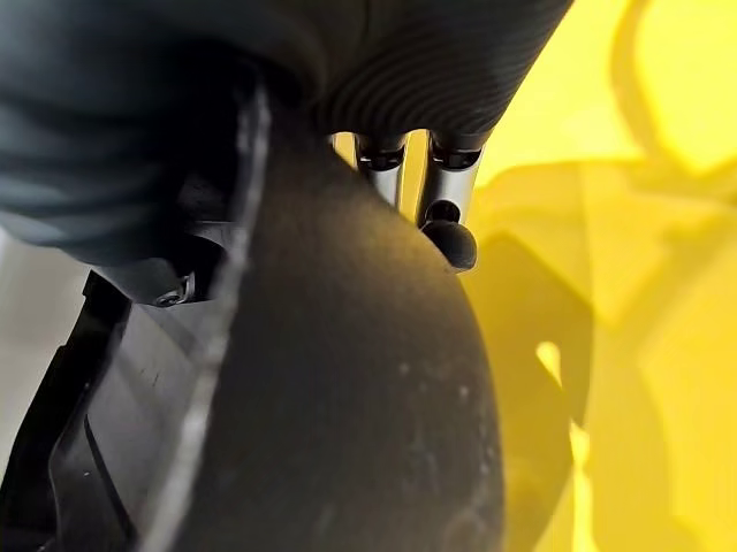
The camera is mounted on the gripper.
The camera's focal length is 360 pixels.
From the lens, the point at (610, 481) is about 5.5 in away.
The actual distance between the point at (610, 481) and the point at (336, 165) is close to 6.3 in.
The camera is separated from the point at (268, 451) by 1.6 in.
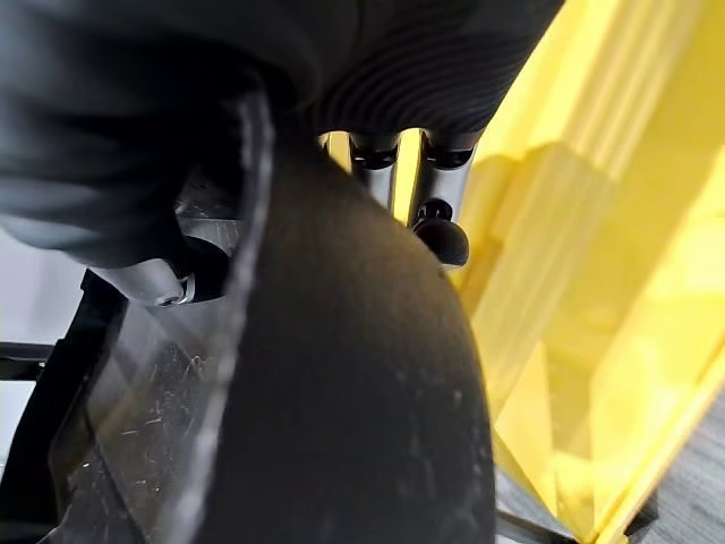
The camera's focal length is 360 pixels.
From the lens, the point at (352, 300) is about 2.3 in away.
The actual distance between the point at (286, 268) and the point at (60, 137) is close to 1.4 in.
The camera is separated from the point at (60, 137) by 1.9 in.
